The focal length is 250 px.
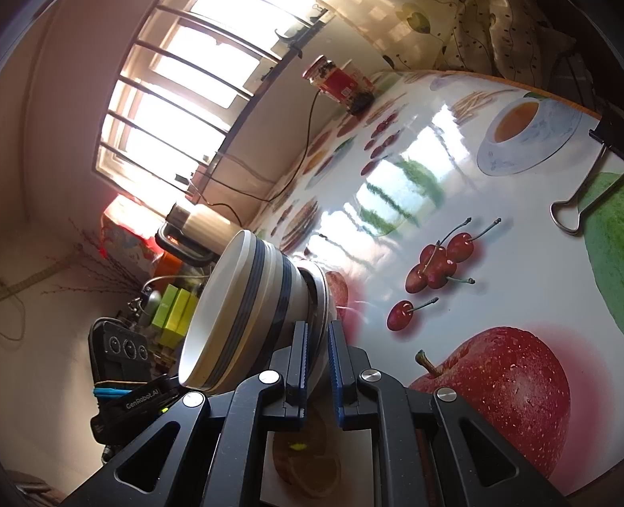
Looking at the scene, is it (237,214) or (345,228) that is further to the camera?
(237,214)

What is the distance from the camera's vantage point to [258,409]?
0.059 m

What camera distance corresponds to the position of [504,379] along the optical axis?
6.4 centimetres

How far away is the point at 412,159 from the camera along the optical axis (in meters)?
0.198

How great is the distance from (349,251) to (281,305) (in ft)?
0.338

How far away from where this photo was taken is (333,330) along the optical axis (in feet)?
0.356

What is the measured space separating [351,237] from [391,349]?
119 millimetres

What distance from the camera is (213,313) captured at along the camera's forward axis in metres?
0.182

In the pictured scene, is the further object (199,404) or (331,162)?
(331,162)

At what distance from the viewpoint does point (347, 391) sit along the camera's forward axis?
0.070 meters

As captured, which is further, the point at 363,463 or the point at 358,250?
the point at 358,250

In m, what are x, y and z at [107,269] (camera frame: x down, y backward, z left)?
(0.063, -0.904, 1.015)

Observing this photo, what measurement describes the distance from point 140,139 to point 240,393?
98.8cm

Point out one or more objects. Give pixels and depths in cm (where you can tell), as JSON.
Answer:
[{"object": "bowls", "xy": [242, 308], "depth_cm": 11.3}, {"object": "binder clip", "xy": [581, 201]}, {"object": "steel dish", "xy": [320, 300], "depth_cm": 14.1}]

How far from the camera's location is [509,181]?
102mm

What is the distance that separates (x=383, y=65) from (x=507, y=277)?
67.7 cm

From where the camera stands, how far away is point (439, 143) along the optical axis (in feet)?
0.570

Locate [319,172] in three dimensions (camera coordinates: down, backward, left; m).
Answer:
(-0.142, -0.415, -0.012)
